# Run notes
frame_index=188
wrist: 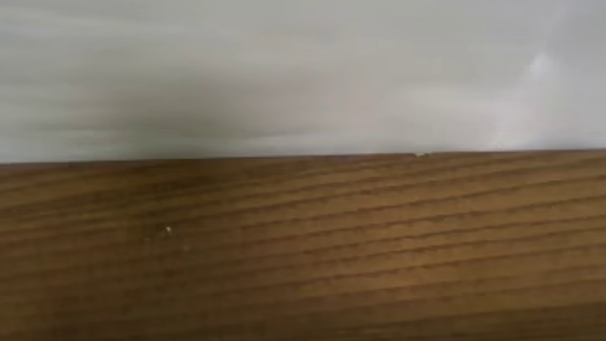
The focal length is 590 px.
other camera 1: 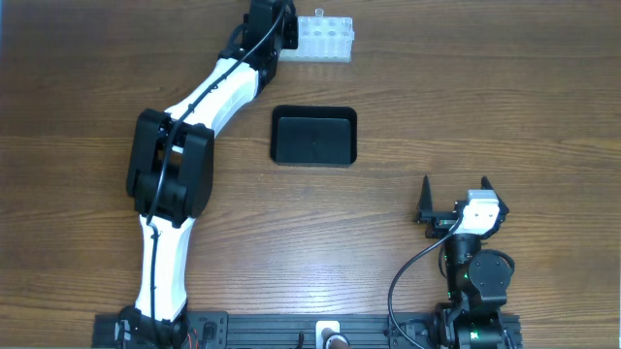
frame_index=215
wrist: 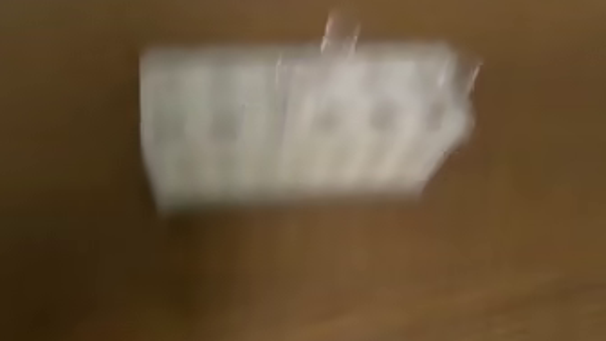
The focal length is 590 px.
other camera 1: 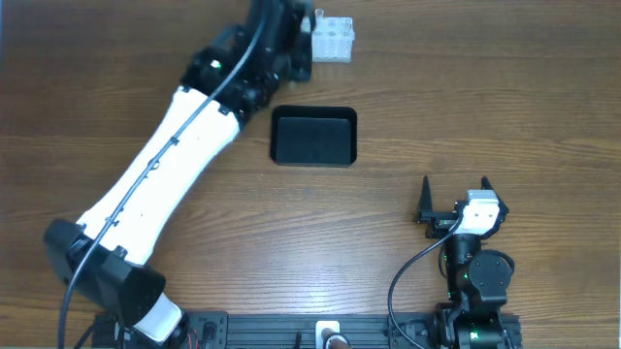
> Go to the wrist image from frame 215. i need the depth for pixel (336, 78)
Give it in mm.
330 mm
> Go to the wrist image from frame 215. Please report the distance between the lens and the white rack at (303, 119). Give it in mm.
321 mm
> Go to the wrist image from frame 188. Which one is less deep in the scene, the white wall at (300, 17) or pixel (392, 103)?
The white wall at (300, 17)
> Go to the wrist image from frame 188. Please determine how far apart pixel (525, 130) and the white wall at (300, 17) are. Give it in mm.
126 mm
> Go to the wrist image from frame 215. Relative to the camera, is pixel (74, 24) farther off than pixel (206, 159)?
Yes
